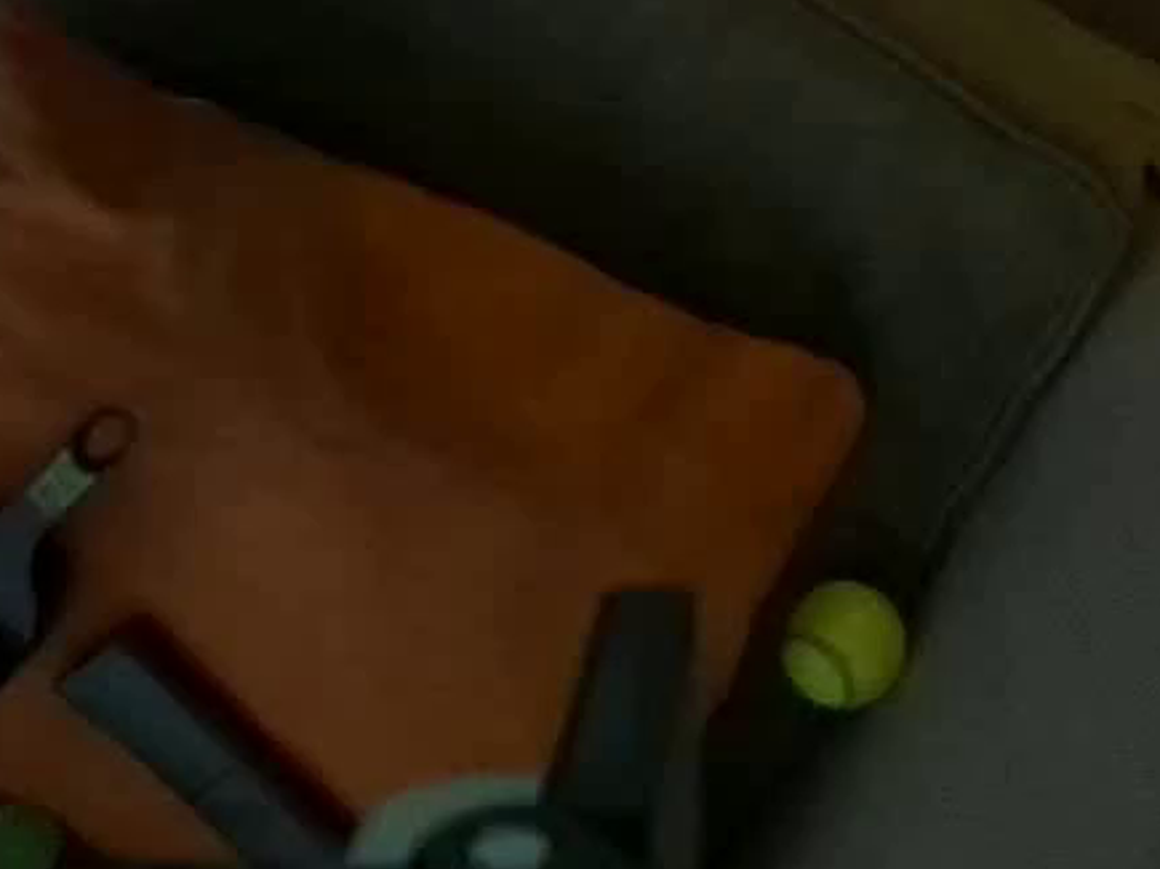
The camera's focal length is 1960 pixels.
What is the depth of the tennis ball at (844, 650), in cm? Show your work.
Actual span ≈ 6.6 cm
Endpoints: (844, 579), (844, 713)
Span in pixels = 713 - 579 = 134 px
Distance = focal length * actual span / span in pixels = 1960 * 6.6 / 134 = 96.5 cm
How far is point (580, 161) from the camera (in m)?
0.935
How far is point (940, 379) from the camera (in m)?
0.971
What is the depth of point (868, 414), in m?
0.978
